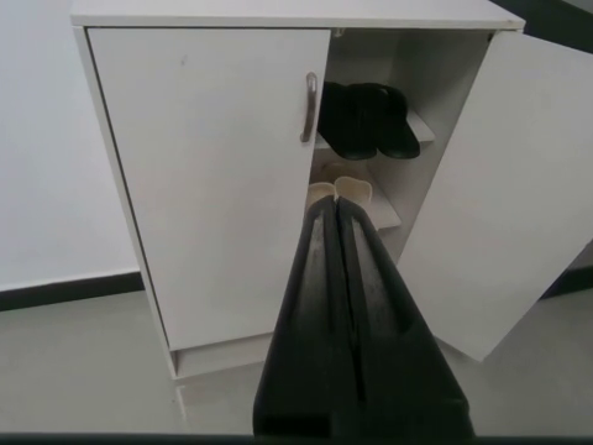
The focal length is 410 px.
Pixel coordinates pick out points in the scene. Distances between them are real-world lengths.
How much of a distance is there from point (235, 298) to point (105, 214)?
0.346m

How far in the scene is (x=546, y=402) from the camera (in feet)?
2.977

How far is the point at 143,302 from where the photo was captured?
37.96 inches

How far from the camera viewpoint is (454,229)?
2.170 feet

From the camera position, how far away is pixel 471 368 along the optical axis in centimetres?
94.2

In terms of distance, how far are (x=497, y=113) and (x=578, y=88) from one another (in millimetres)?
92

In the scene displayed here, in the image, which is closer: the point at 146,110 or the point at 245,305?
the point at 146,110

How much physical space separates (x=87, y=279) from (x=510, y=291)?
0.872 meters

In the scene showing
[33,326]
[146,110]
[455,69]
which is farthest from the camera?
[33,326]

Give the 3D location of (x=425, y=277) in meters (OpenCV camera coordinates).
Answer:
(0.241, 0.103, 0.754)

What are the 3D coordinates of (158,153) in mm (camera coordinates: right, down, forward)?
(-152, -76, 448)

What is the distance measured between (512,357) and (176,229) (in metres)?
0.876

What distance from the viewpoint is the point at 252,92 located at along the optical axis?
43.1 cm

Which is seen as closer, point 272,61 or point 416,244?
point 272,61

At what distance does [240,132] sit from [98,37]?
0.537 ft

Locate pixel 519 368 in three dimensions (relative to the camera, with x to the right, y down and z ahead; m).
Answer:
(0.536, 0.352, 0.956)

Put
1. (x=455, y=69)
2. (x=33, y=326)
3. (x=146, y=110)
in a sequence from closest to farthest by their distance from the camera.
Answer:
(x=146, y=110), (x=455, y=69), (x=33, y=326)

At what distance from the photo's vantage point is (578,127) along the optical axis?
1.602 ft

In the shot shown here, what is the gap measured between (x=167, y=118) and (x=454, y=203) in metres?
0.445

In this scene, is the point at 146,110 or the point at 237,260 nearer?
the point at 146,110

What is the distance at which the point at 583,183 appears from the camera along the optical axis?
52.0cm

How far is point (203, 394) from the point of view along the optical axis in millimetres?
838

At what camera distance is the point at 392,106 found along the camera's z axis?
2.157ft
